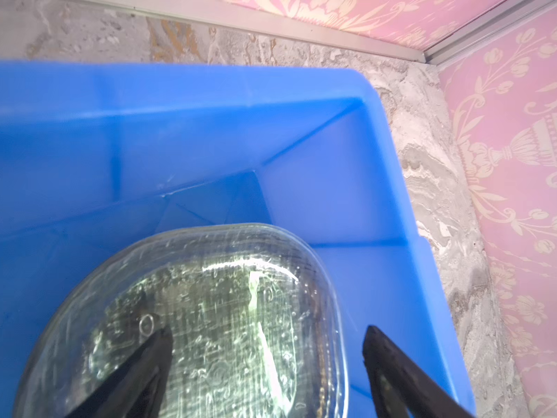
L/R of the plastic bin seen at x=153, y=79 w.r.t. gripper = left
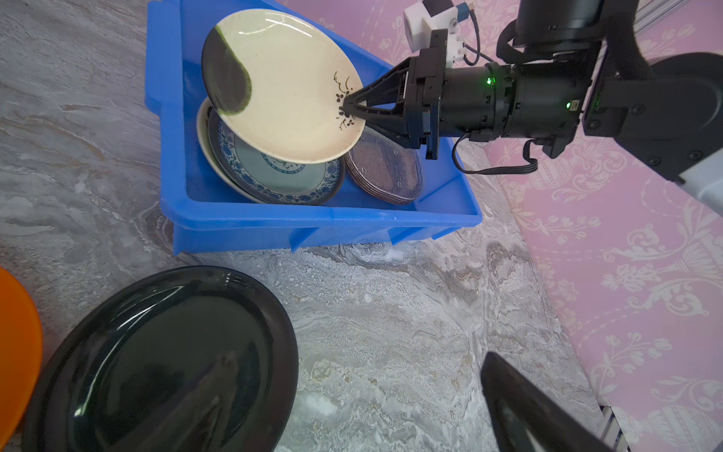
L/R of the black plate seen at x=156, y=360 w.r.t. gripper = left
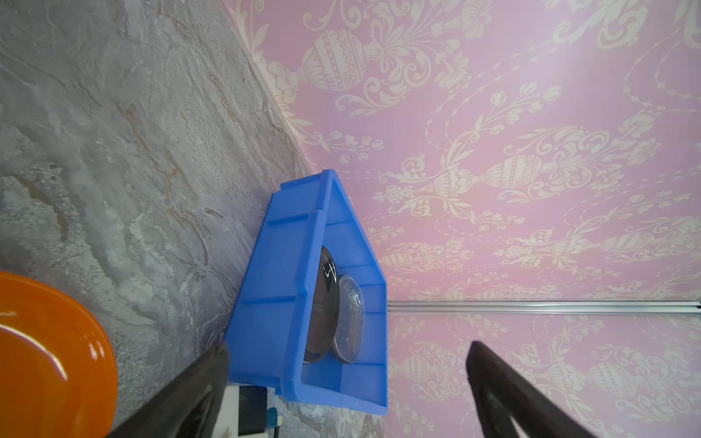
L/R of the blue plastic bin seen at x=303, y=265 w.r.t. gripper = left
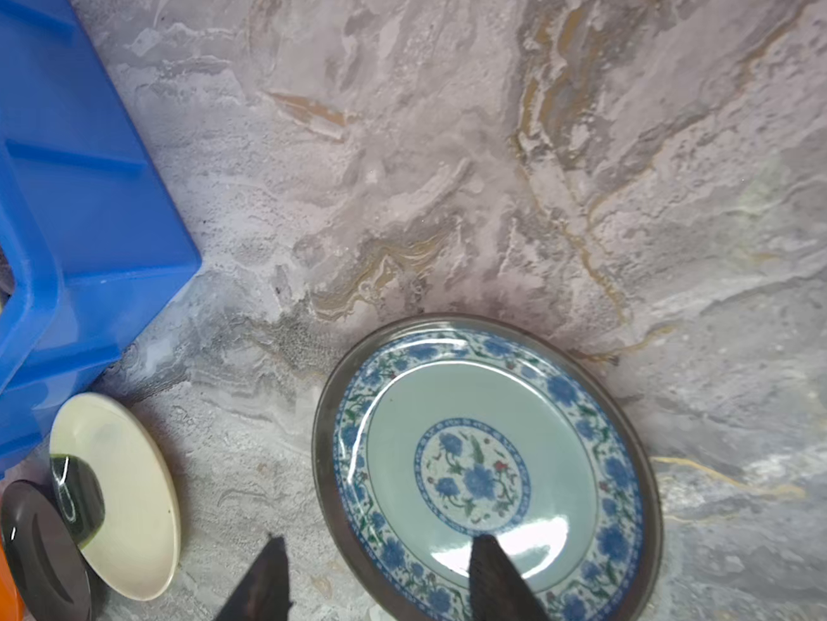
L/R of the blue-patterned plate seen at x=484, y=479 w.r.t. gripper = right
